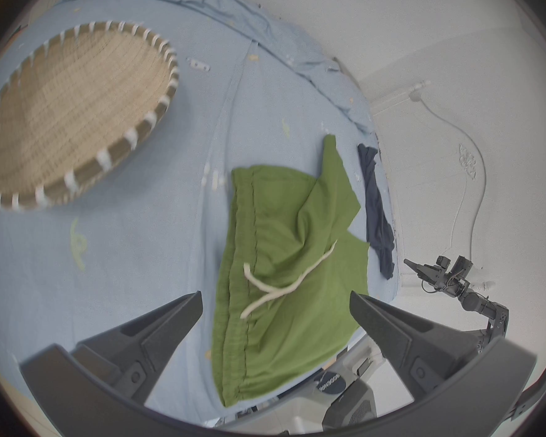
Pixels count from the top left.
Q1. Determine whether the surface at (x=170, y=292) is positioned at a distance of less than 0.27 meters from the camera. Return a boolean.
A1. True

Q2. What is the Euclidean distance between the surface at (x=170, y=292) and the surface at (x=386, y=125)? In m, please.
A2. 1.489 meters

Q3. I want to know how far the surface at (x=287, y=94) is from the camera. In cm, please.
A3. 37.6 centimeters

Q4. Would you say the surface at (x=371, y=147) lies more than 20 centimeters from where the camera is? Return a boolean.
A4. True

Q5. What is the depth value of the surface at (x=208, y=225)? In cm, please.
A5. 20.4 centimeters

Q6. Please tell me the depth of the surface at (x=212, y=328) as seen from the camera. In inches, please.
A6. 6.8 inches

